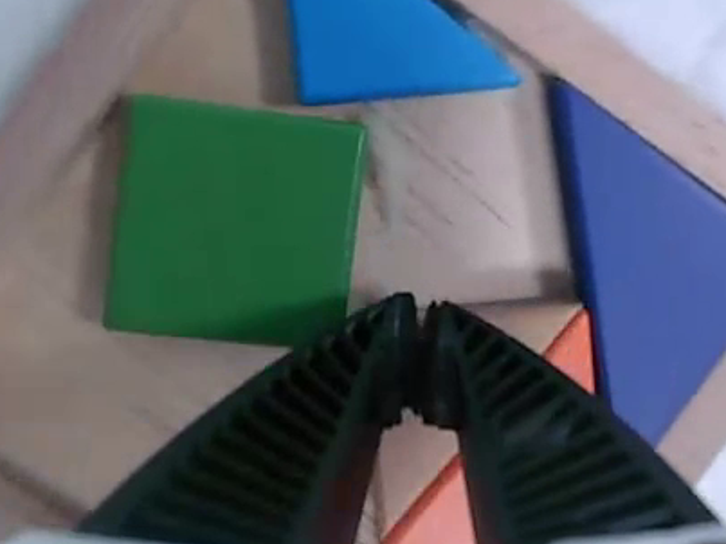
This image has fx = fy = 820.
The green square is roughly 38 mm across.
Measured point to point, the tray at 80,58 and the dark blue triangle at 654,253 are 97 mm apart.
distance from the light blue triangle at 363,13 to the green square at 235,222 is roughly 38 mm
